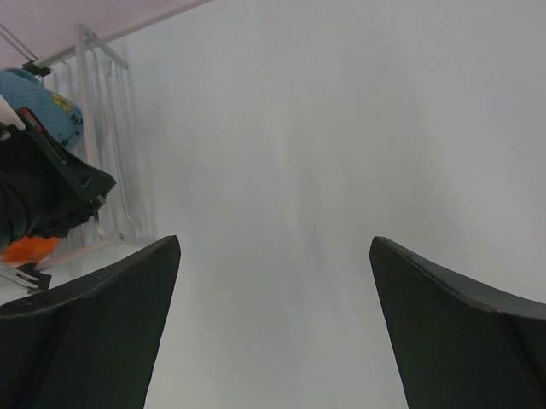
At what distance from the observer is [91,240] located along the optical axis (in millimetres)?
456

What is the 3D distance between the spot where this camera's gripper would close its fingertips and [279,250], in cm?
23.9

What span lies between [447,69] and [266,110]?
0.222 m

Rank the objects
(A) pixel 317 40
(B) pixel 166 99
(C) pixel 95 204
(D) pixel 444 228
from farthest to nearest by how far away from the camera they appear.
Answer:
1. (B) pixel 166 99
2. (A) pixel 317 40
3. (D) pixel 444 228
4. (C) pixel 95 204

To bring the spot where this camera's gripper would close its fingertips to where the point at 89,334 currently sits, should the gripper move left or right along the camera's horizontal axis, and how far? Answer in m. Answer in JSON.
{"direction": "left", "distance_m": 0.044}

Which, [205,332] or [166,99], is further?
[166,99]

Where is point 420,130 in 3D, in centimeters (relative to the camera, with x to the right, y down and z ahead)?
(16.9, -7.9, 37.7)

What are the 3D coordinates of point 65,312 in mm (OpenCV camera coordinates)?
(-45, 25, 72)

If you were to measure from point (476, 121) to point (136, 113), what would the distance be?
1.460 feet

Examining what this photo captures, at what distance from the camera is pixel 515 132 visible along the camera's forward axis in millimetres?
350

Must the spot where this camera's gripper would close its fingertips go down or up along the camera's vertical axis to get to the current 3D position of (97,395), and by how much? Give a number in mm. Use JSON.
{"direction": "down", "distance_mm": 34}

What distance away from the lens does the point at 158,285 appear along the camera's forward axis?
0.410ft

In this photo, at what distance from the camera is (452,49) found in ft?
1.288

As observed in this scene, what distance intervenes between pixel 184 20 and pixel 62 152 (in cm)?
34.0

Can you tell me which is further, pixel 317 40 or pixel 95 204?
pixel 317 40

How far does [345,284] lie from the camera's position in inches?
14.03

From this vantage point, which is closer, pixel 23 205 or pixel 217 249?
pixel 23 205

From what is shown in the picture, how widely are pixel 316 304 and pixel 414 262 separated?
26.8 cm

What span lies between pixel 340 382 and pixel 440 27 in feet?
1.397

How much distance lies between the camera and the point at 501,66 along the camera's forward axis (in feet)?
1.225

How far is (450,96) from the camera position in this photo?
0.378 metres

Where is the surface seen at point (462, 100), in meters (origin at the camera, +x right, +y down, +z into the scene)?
(0.217, -0.114, 0.374)

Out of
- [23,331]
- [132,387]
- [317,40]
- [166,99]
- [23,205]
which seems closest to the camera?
[23,331]

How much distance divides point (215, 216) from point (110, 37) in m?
0.373

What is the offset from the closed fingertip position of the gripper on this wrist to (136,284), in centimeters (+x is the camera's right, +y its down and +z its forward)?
(-4.2, 1.0, -4.4)

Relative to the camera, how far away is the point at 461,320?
7.6 cm

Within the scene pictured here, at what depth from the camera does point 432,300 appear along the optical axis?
9.1cm
